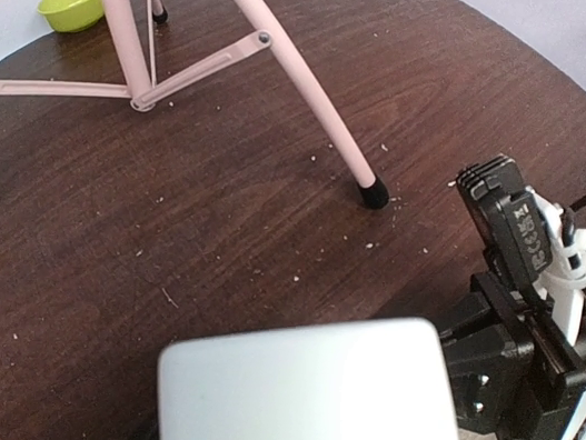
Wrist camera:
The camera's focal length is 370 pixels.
**Question:** At what distance from the camera does the point at (275, 301) appear in millimetres? Return JSON.
**Answer:** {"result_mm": 250}

**Question:** Length of the straight line joining the point at (28, 353) and the point at (281, 35) in millimetres? Return JSON.
**Answer:** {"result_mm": 275}

**Question:** Estimate the distance between the camera and the point at (36, 377). In millimetres, please. Return JSON.
**Answer:** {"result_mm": 206}

**Question:** Measure the point at (420, 238) to the point at (154, 387), straight line. In millimetres, please. Return JSON.
**Answer:** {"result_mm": 222}

**Question:** Please tell me whether the point at (154, 387) or the point at (420, 238) is farther from the camera. Return JSON.
**Answer:** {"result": "point at (420, 238)"}

**Question:** Could you estimate how far the point at (281, 35) is from the camera in millimetres? Return JSON.
**Answer:** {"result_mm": 196}

**Question:** Give the depth of the point at (28, 353) relative to the camera. In millimetres, please. Return JSON.
**Answer:** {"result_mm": 214}

